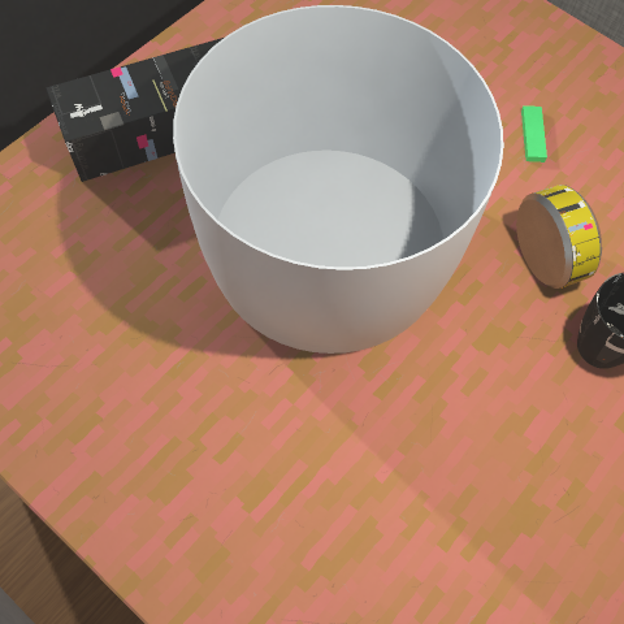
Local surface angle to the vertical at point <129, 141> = 0°
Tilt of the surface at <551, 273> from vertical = 0°
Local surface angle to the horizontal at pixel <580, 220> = 14°
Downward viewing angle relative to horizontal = 64°
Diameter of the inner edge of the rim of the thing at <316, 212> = 23.2 cm
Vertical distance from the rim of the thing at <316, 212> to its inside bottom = 16.5 cm
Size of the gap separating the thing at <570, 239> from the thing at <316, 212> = 5.3 cm
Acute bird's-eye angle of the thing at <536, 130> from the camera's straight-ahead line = 0°
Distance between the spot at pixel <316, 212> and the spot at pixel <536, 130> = 23.7 cm
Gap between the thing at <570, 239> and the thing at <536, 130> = 7.2 cm
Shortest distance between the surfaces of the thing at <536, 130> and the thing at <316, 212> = 10.7 cm
